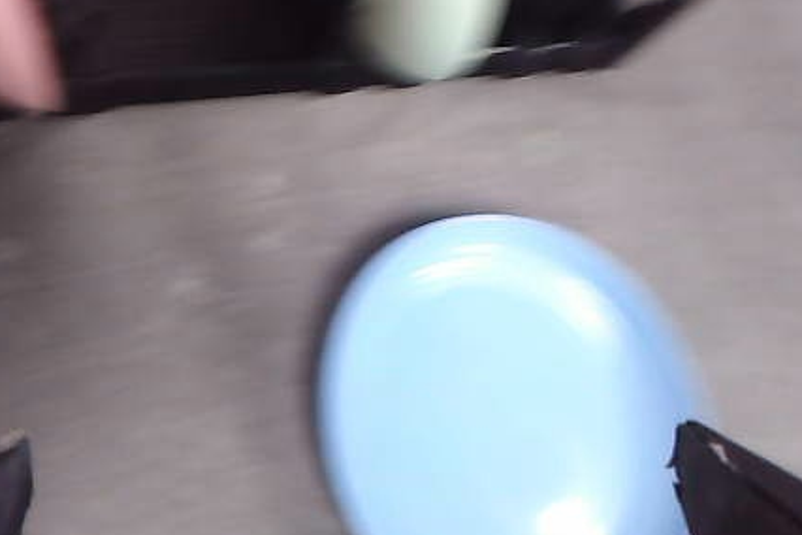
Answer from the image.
Prompt: How far does the hand need to go straight ahead to be even with the blue plate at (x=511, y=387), in cm? Round it.
Response: 26 centimetres

Prompt: I need to line up with the blue plate. How far sideways, in cm? Round it.
Response: right 8 centimetres

